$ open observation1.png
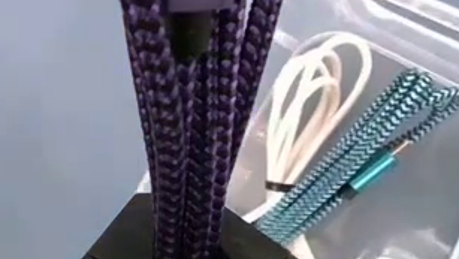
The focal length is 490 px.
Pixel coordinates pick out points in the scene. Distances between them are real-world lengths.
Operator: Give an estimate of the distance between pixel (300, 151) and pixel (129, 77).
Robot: Approx. 10.5 centimetres
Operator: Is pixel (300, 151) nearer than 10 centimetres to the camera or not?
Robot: Nope
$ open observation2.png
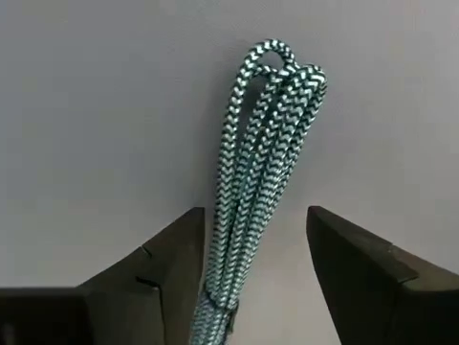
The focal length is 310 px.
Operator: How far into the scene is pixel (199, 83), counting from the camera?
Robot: Approx. 10.0 centimetres
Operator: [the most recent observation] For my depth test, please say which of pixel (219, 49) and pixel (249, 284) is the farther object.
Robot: Pixel (249, 284)
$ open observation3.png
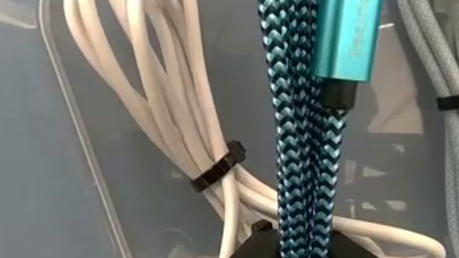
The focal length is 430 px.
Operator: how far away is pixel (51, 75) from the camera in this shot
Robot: Approx. 14.3 centimetres
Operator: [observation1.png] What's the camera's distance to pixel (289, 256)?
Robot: Approx. 7.9 centimetres
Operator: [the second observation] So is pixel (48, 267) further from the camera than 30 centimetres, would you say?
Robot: Nope
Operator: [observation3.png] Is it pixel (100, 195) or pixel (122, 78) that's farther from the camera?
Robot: Pixel (100, 195)
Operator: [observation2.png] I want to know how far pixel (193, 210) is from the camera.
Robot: Approx. 10.0 centimetres
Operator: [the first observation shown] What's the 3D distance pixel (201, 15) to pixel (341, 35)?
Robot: Approx. 16.0 centimetres
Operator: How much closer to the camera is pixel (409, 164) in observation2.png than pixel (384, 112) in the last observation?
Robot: 2.6 centimetres
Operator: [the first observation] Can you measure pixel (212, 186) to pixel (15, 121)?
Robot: Approx. 26.5 centimetres
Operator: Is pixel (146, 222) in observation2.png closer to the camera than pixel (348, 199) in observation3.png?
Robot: Yep
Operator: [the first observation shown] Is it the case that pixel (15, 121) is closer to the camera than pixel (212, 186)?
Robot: Nope
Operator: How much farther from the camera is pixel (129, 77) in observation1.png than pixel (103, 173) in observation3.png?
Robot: 12.1 centimetres
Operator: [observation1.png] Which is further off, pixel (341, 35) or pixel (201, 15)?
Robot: Pixel (341, 35)
